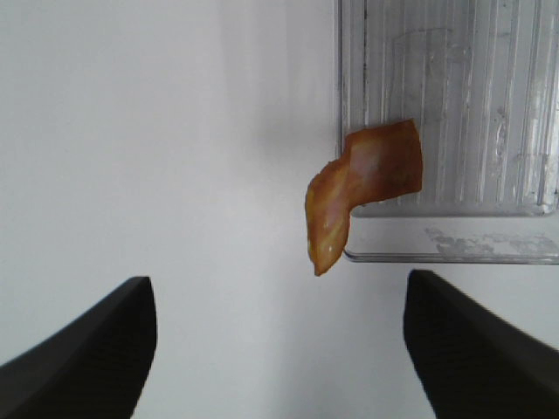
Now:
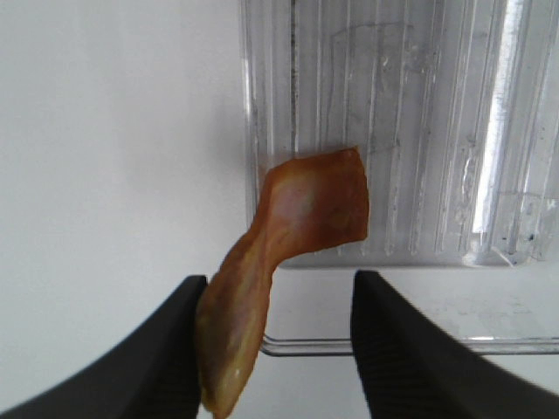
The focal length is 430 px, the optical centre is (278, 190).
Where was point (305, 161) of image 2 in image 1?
[373, 130]
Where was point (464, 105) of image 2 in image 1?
[494, 86]
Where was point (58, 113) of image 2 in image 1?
[201, 100]
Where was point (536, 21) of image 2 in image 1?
[546, 23]
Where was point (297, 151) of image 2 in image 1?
[367, 124]
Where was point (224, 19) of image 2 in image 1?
[317, 31]
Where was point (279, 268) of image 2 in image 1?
[353, 212]
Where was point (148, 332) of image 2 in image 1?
on the gripper
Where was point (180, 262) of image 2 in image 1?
[278, 210]
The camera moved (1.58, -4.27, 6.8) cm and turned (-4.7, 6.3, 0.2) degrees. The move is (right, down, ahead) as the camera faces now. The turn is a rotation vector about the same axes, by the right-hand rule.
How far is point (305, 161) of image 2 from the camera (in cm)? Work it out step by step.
Match in image 1: (373, 130)
Lens distortion: small
With the camera's turn undone = (373, 130) rotated by (4.7, -6.3, -0.2) degrees = (325, 95)
Disparity in y = 95 - 161 = -66 px
Pixels from centre = 95 - 190 = -95 px
Depth = (focal length * move down - pixels from centre * move ahead) / disparity = (430 * (-4.27) - (-95) * 6.8) / (-66) = (-1836.1 - (-646)) / (-66) = -1190.1 / (-66) = 18.0 cm
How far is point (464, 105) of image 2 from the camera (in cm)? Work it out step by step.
Match in image 1: (494, 86)
Lens distortion: small
With the camera's turn undone = (494, 86) rotated by (4.7, -6.3, -0.2) degrees = (441, 53)
Disparity in y = 53 - 105 = -52 px
Pixels from centre = 53 - 190 = -137 px
Depth = (focal length * move down - pixels from centre * move ahead) / disparity = (430 * (-4.27) - (-137) * 6.8) / (-52) = (-1836.1 - (-931.6)) / (-52) = -904.5 / (-52) = 17.4 cm
